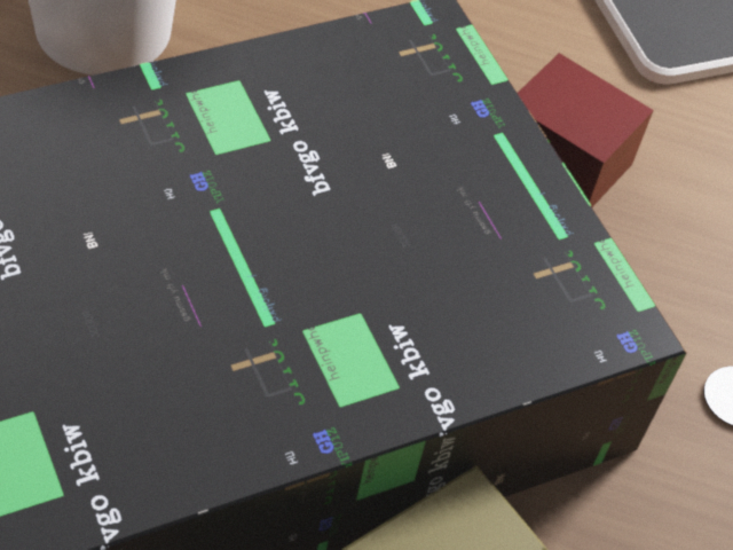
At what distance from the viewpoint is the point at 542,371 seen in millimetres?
427

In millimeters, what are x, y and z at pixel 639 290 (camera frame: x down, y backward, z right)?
(5, -448, 81)

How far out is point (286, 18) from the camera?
0.582m

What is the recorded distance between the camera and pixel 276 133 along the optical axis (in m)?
0.469

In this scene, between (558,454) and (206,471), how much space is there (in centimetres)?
11.8

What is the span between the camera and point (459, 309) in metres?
0.437

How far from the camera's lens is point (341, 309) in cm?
43.2

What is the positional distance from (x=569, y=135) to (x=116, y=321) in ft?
0.602

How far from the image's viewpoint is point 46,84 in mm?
548

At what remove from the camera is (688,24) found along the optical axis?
59.4cm

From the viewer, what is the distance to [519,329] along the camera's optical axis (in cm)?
43.5

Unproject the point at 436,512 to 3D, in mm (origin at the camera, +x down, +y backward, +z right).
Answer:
(67, -425, 20)

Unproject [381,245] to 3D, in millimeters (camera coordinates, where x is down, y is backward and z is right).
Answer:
(-9, -447, 5)

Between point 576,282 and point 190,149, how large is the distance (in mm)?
124

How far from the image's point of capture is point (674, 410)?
1.622 feet
